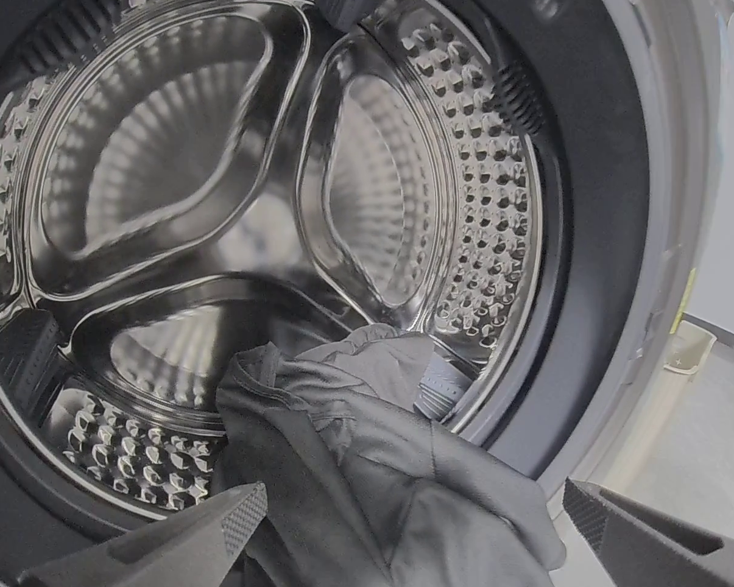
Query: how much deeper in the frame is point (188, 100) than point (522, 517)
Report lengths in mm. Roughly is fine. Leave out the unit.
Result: 118
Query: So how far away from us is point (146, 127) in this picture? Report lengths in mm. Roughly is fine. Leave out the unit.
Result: 265
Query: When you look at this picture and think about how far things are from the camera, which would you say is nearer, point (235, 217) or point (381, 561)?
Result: point (381, 561)
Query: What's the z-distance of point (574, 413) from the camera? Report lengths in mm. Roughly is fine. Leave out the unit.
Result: 162
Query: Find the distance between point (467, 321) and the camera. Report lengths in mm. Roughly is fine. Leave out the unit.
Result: 399
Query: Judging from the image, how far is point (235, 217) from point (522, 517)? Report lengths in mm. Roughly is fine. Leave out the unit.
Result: 351
